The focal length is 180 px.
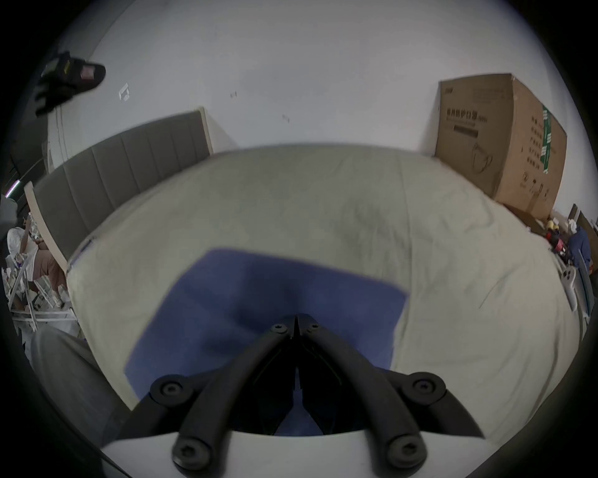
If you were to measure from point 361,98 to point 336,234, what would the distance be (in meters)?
0.953

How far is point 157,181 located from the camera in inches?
27.82

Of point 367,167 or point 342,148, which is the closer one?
point 367,167

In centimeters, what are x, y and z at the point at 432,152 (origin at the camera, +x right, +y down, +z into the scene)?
(82.0, -53.9, 79.8)

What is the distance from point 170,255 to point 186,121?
105.2cm

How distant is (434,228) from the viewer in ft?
0.832

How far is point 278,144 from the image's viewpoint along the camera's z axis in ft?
3.304

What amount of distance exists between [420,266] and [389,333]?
111mm

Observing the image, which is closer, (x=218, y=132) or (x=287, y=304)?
(x=287, y=304)

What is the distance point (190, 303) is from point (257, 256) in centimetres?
10.1

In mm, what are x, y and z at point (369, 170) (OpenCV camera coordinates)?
(212, -208, 484)

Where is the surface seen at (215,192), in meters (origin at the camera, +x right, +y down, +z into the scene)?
(-0.228, -0.129, 0.438)

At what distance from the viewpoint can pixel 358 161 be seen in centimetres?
56.3

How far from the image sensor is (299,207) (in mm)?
329

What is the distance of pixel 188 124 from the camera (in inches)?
32.21

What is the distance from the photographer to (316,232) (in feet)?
0.868

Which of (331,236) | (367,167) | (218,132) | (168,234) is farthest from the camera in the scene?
(218,132)

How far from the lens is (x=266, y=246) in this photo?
0.249 m

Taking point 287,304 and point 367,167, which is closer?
point 287,304

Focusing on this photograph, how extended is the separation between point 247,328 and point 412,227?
0.282 m

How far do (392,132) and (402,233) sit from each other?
91.3 cm

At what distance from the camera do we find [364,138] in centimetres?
87.9

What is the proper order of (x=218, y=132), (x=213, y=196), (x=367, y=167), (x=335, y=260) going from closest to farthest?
(x=335, y=260)
(x=213, y=196)
(x=367, y=167)
(x=218, y=132)
